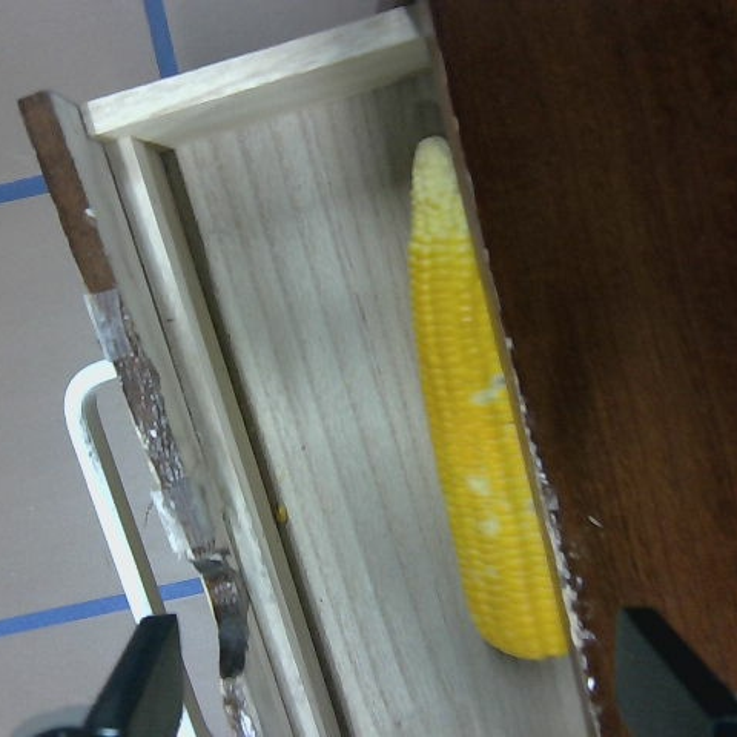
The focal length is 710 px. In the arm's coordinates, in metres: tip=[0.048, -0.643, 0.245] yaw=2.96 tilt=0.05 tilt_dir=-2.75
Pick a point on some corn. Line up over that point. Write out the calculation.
Corn: pixel (505, 568)
Where the gripper would land: (358, 484)
Gap right in the image ~ 0.047 m
Gap up in the image ~ -0.017 m
Image right, in the arm's axes = (cos(yaw), sin(yaw)) = (cos(2.96), sin(2.96)) = (-0.984, 0.181)
Image up, in the arm's axes = (-sin(yaw), cos(yaw)) = (-0.181, -0.984)
Move = gap right * image right + gap up * image up = 0.047 * (-0.984, 0.181) + (-0.017) * (-0.181, -0.984) = (-0.043, 0.025) m
New position = tip + move = (0.048, -0.643) + (-0.043, 0.025) = (0.005, -0.618) m
Length of the move = sqrt((-0.043)**2 + 0.025**2) = 0.050 m
Lined up already (within 0.02 m)? 0.050 >= 0.02, so no
